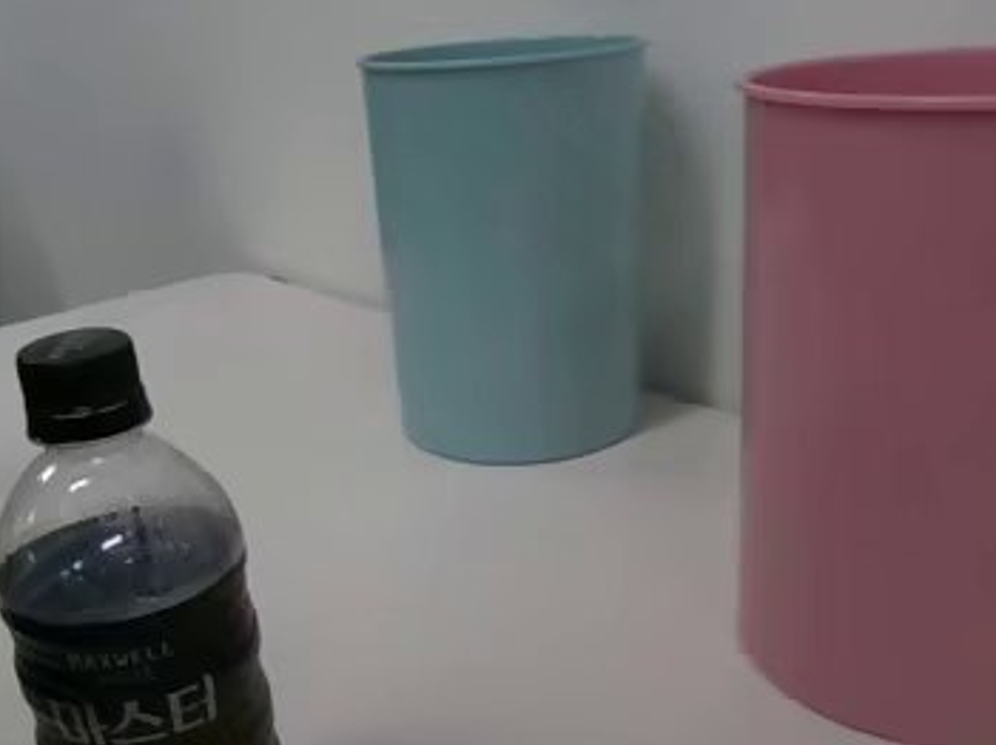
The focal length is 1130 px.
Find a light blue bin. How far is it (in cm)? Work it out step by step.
Location: (505, 208)
Opposite edges: (385, 250), (636, 250)
Size in pixels = 636 - 385 = 251 px
Real size ≈ 14.1 cm
Depth = focal length · real size / size in pixels = 1130 · 14.1 / 251 = 63.5 cm
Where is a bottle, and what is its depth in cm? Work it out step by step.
Location: (126, 601)
Opposite edges: (15, 659), (253, 617)
Size in pixels = √((253 - 15)² + (659 - 617)²) = 242 px
Real size ≈ 6.5 cm
Depth = focal length · real size / size in pixels = 1130 · 6.5 / 242 = 30.4 cm
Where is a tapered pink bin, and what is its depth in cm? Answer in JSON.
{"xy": [937, 311], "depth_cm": 33.2}
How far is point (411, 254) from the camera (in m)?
0.622
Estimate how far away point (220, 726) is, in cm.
31.3
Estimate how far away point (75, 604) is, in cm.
28.5
